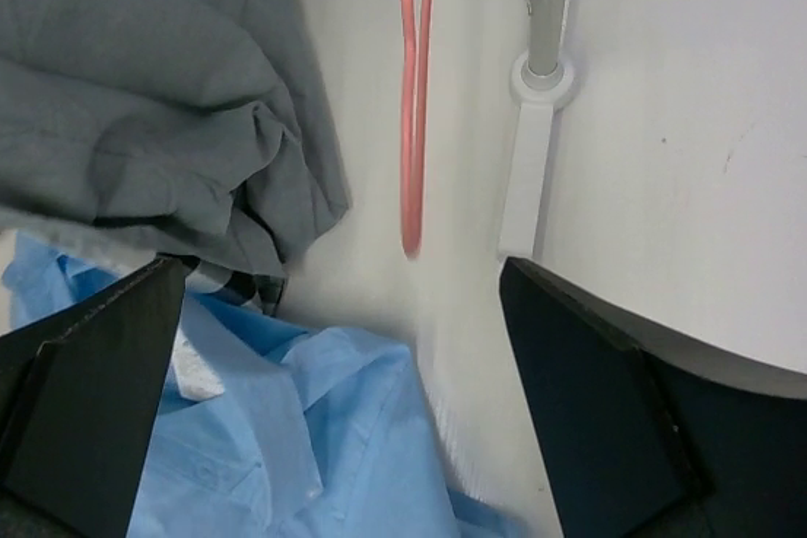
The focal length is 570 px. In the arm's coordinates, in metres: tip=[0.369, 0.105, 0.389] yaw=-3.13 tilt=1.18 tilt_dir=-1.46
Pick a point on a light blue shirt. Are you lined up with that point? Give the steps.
Light blue shirt: at (315, 442)
Where the gripper would land, going straight down: (448, 337)
Error right in the image ≈ -0.101 m
Error up in the image ≈ -0.081 m
Image right, in the arm's axes = (cos(yaw), sin(yaw)) = (cos(-3.13), sin(-3.13)) = (-1.000, -0.012)
Image up, in the arm's axes = (-sin(yaw), cos(yaw)) = (0.012, -1.000)
Move = error right * image right + error up * image up = -0.101 * (-1.000, -0.012) + (-0.081) * (0.012, -1.000) = (0.100, 0.082) m
Target = tip + move = (0.369, 0.105) + (0.100, 0.082) = (0.469, 0.187) m
Length of the move = sqrt(0.100^2 + 0.082^2) = 0.129 m
Lined up (within 0.02 m)? 0.129 >= 0.02, so no
